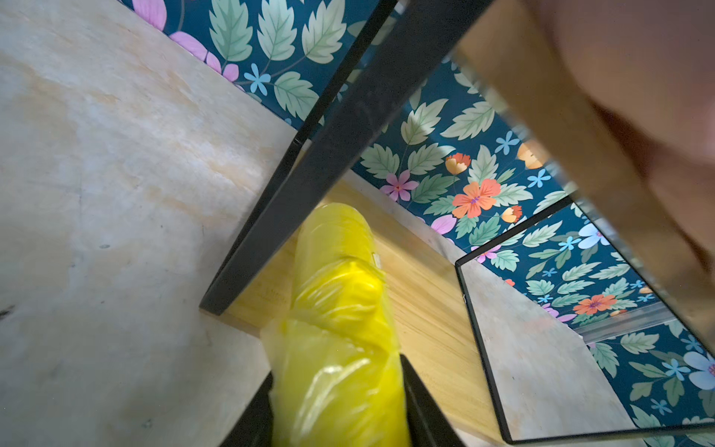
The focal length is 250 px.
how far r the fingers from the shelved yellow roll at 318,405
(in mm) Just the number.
34
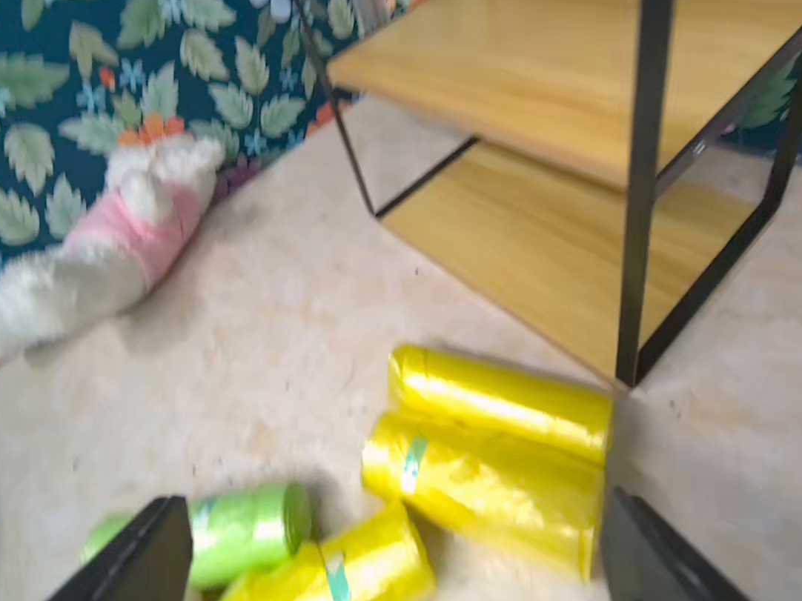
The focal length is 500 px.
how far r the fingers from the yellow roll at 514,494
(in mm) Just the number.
197
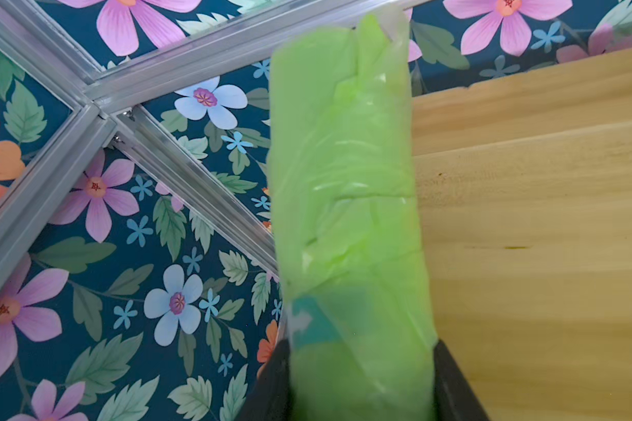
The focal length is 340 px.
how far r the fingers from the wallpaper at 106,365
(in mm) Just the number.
402
